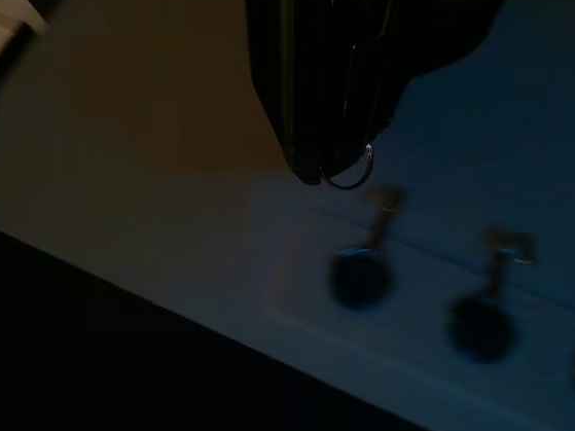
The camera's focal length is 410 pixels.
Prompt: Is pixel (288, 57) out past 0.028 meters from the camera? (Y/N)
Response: Y

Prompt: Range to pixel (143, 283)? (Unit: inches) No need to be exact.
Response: about 6 inches

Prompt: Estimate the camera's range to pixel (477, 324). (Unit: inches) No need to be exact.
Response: about 5 inches

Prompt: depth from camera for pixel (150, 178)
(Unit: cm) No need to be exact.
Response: about 15 centimeters

